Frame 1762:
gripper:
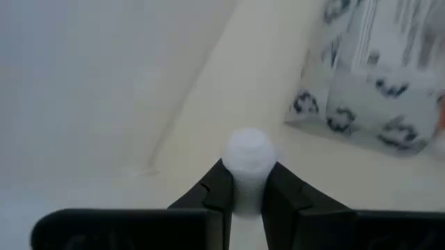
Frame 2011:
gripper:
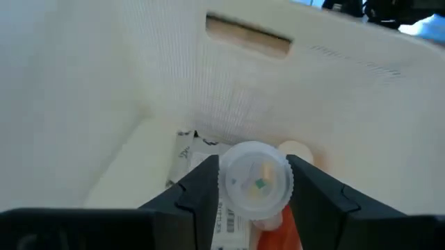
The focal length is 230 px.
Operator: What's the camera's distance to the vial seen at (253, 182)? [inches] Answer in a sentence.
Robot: In camera coordinates, the vial seen at (253, 182) has a depth of 3.6 inches.
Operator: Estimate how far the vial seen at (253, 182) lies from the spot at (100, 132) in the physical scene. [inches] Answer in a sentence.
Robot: A string stretched from the spot at (100, 132) to the vial seen at (253, 182) would measure 10.1 inches.
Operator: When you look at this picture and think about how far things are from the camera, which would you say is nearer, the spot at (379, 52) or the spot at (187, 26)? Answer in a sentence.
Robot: For the spot at (379, 52) versus the spot at (187, 26), closer to the camera is the spot at (379, 52).
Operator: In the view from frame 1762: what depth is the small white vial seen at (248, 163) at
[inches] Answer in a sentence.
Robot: From the lens, the small white vial seen at (248, 163) is about 3.2 inches away.
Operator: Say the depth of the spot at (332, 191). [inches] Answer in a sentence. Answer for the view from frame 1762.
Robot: The spot at (332, 191) sits 8.3 inches from the camera.
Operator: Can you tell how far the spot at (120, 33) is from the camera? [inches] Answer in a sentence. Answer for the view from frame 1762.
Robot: Judging by eye, the spot at (120, 33) is 11.4 inches from the camera.
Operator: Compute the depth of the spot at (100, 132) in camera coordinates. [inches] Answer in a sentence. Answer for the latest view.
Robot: The spot at (100, 132) has a depth from the camera of 11.2 inches.
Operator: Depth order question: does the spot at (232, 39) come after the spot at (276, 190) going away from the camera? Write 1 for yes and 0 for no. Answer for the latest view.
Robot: 1
